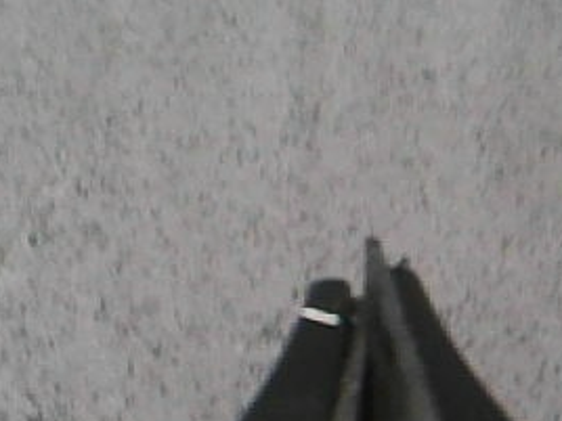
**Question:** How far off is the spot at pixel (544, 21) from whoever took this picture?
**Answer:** I'd say 40.1 cm.

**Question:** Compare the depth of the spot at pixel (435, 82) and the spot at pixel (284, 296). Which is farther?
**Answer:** That would be the spot at pixel (435, 82).

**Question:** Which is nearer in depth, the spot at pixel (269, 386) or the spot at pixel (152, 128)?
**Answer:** That's the spot at pixel (269, 386).

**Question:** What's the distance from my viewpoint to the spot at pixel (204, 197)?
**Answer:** I'd estimate 33.4 cm.

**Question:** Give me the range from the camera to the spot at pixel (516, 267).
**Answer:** Approximately 30.5 cm.

